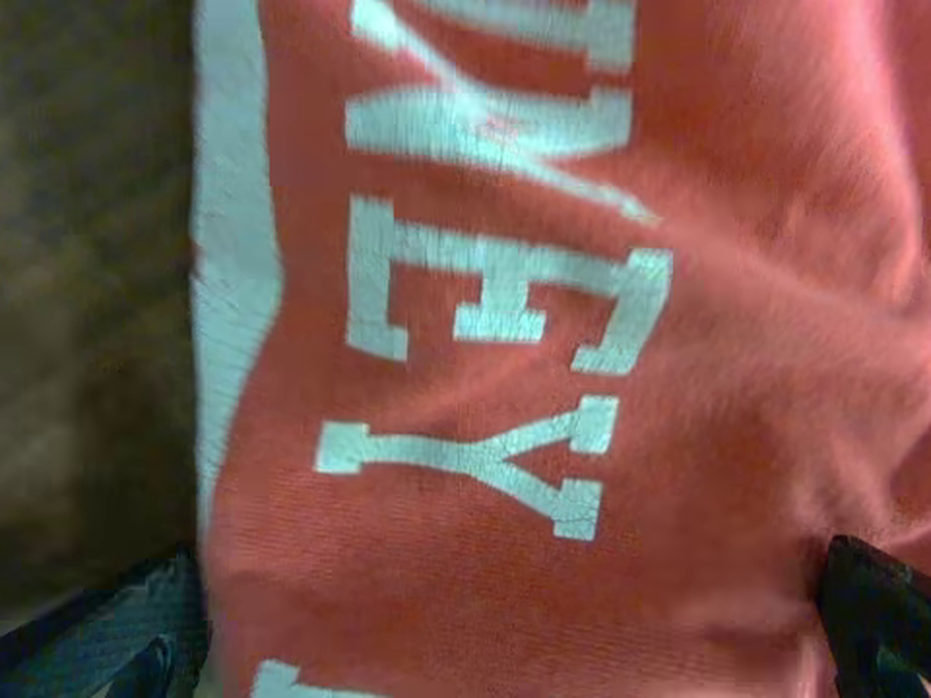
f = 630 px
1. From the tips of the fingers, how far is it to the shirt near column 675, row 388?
37mm.
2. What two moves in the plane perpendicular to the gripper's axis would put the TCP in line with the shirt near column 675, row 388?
Right: 23mm and up: 27mm.
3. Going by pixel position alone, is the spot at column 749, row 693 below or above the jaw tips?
Below.
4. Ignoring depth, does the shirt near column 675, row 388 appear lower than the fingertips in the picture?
No.
